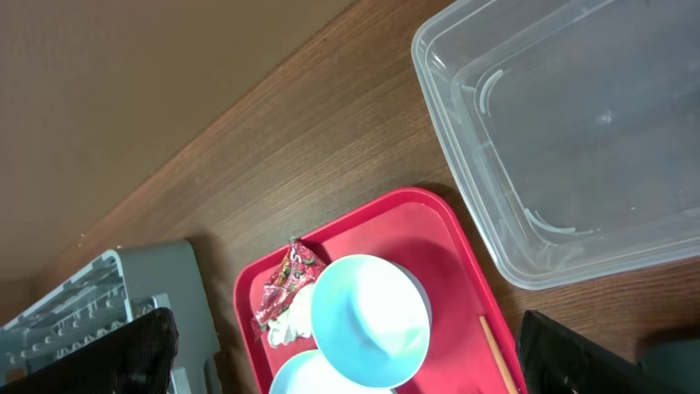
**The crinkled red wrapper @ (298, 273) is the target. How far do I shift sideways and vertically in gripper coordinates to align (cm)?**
Shift 5.6 cm to the left and 17.2 cm down.

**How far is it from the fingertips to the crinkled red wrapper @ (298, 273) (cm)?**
Distance is 31.2 cm.

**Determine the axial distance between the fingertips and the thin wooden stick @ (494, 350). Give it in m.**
I'd say 0.149 m.

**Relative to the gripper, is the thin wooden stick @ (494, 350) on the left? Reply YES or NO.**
NO

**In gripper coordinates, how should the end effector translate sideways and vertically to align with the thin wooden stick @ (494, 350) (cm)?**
Aligning the claw with the thin wooden stick @ (494, 350) in the gripper's frame takes 12.6 cm to the right and 17.5 cm down.

